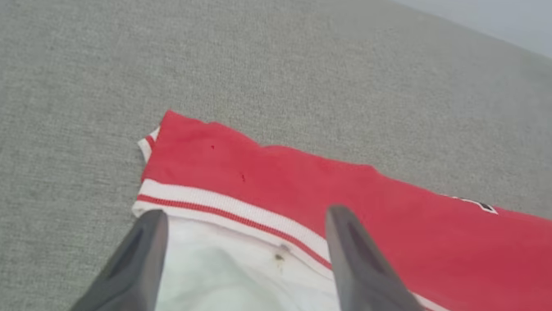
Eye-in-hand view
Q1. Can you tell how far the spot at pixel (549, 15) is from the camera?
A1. 68.3 centimeters

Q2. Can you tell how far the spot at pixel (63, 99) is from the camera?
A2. 21.9 centimeters

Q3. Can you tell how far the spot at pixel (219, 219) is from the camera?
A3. 19.1 centimeters

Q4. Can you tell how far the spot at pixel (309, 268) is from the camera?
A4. 18.3 centimeters

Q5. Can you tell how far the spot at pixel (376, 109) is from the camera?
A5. 30.1 centimeters

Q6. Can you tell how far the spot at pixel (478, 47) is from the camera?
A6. 43.8 centimeters

